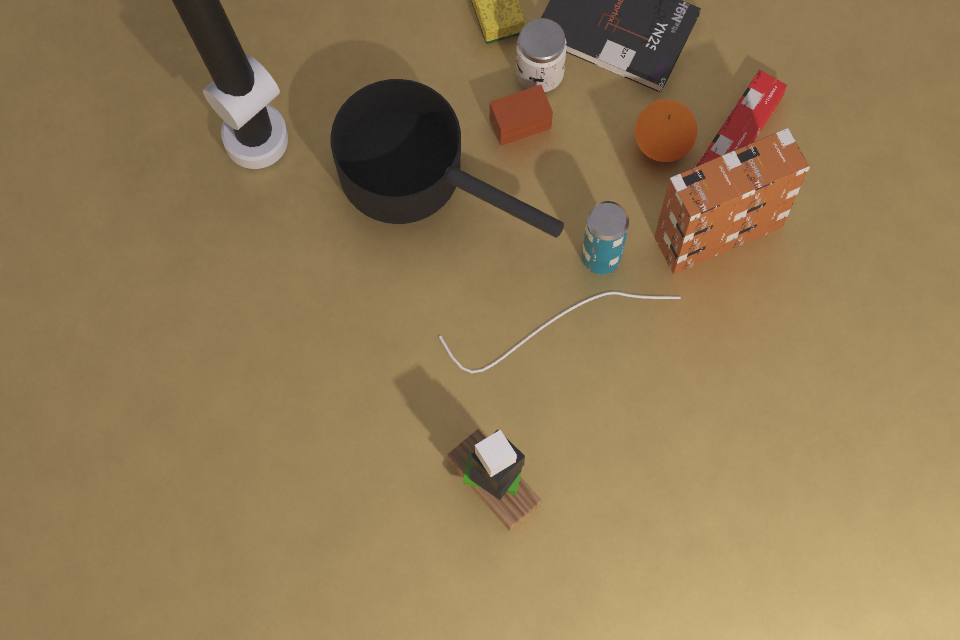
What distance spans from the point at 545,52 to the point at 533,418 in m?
0.482

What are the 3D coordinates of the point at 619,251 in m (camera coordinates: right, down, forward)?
(0.179, -0.088, 2.185)

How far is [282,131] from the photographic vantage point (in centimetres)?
228.0

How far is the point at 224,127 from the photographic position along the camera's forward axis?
228.2 cm

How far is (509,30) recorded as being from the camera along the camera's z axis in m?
2.340

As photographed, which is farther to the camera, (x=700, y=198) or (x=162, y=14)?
(x=162, y=14)

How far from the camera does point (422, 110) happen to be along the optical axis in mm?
2303

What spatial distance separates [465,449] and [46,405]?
0.546 meters

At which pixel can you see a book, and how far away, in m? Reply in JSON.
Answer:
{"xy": [626, 35], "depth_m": 2.339}

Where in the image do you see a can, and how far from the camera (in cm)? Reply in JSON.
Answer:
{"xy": [605, 237], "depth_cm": 212.6}

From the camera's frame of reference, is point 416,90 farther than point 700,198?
Yes

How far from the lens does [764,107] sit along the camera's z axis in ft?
7.497

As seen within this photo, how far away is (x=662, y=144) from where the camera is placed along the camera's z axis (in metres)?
2.241

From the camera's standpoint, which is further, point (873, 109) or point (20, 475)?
point (873, 109)

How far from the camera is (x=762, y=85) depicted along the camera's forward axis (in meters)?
2.295

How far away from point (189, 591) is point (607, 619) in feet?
1.709

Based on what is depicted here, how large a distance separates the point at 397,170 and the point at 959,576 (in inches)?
35.30

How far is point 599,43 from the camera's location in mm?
2336

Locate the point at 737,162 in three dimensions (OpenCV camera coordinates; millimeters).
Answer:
(314, -192, 2080)
